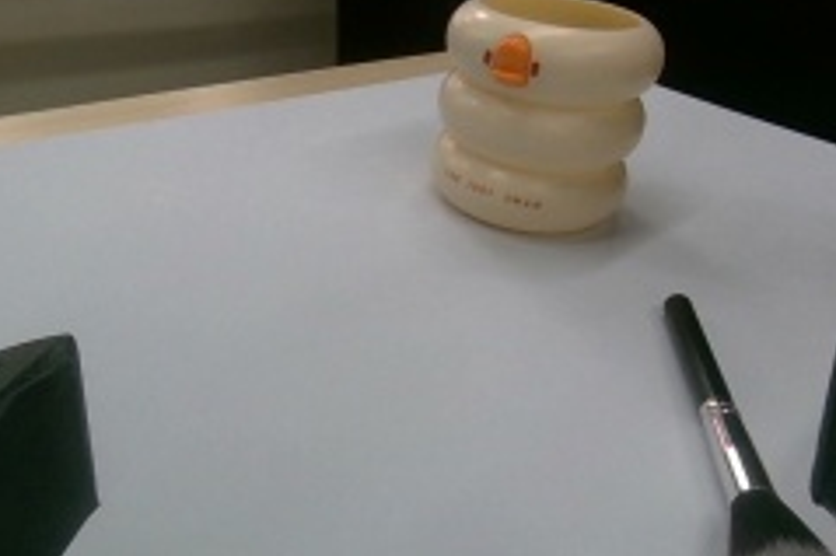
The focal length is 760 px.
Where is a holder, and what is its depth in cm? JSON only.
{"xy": [543, 110], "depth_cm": 34.1}
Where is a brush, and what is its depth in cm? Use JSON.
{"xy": [736, 459], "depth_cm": 23.8}
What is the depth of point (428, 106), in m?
0.528
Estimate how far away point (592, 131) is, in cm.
34.6
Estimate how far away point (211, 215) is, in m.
0.365
